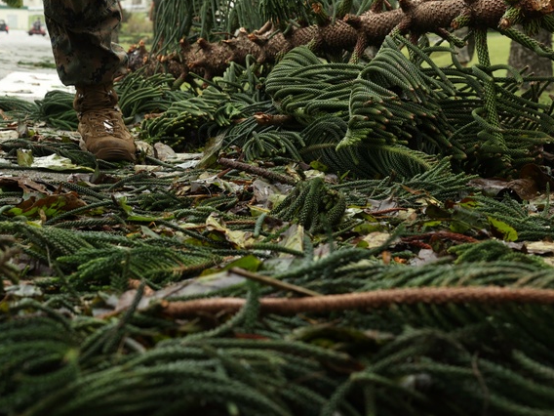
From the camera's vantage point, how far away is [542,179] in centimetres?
256

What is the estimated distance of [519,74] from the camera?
2.74 metres

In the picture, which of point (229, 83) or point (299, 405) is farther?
point (229, 83)

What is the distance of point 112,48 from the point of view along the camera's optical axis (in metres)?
3.00

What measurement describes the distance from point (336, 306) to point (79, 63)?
7.01 feet

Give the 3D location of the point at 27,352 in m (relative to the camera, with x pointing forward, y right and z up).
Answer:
(0.88, -0.27, -0.16)

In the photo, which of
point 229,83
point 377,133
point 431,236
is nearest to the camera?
point 431,236

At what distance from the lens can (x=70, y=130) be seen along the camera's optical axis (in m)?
3.72

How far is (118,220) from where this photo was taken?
5.96 ft

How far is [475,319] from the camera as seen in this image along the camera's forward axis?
3.38 feet

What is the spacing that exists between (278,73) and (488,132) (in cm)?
82

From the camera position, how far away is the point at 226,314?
3.54 ft

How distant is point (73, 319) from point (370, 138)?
5.05 feet

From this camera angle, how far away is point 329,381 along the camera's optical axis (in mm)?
942

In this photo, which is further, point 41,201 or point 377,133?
point 377,133

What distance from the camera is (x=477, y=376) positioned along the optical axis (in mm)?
928

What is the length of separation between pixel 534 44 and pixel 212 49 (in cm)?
176

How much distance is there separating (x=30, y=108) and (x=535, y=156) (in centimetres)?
255

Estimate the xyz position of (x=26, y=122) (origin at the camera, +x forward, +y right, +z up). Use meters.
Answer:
(3.46, -1.08, 0.37)

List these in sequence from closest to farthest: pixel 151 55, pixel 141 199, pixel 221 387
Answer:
pixel 221 387 < pixel 141 199 < pixel 151 55

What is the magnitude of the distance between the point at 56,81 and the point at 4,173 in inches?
198

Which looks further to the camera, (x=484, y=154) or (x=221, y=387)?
(x=484, y=154)

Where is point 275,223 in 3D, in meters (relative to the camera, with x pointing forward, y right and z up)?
(1.82, 0.00, -0.03)
